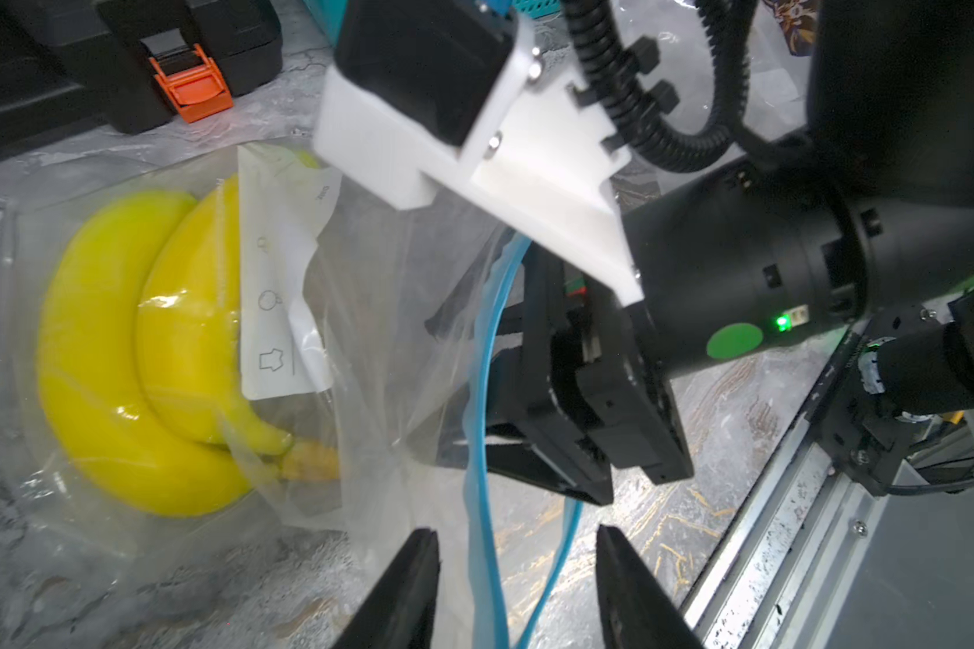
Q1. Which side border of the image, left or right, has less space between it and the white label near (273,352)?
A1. left

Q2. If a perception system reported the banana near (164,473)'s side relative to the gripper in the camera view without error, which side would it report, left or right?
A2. left

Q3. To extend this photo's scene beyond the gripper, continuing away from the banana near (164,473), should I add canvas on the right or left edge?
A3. right

